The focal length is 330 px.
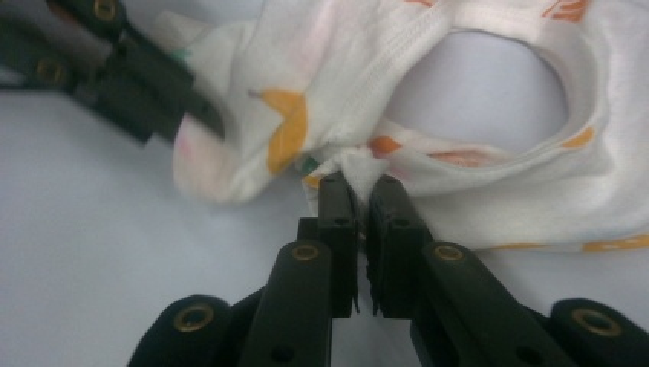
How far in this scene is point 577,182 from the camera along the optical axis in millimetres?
95

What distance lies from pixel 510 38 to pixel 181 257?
155 millimetres

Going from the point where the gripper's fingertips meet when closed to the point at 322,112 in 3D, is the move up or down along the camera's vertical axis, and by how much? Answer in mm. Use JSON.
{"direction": "up", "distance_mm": 26}

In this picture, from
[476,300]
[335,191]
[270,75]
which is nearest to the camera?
[476,300]

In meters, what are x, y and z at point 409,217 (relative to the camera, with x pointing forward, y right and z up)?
(0.075, 0.019, -0.008)

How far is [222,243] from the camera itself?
0.12m

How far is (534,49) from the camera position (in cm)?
13.1

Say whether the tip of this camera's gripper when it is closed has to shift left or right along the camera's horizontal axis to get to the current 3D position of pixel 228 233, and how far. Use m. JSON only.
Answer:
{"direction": "left", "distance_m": 0.043}

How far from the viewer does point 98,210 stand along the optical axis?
4.88 inches

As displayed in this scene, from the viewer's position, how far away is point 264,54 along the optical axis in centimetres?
10.6

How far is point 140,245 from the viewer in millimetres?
118

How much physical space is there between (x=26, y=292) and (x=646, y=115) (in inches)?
8.19

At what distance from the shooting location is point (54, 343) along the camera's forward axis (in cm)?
11.0

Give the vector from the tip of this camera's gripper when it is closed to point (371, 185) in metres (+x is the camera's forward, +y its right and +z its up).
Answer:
(-0.026, 0.003, 0.006)

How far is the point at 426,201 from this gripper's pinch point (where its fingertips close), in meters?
0.03

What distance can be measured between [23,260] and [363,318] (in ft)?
0.41

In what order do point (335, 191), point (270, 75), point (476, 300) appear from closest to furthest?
point (476, 300) → point (335, 191) → point (270, 75)

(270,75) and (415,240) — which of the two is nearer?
(415,240)

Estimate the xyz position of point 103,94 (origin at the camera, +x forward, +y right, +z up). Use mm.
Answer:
(95, -63, 26)

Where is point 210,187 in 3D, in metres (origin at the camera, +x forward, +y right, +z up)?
(0.093, -0.032, -0.001)

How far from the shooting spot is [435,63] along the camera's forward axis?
0.14m

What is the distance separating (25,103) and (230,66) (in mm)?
102

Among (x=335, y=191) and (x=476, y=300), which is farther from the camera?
(x=335, y=191)

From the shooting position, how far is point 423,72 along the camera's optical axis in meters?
0.14

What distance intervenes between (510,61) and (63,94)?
0.521 feet

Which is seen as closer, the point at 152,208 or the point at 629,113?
the point at 629,113

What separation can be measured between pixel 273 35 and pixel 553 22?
0.10 metres
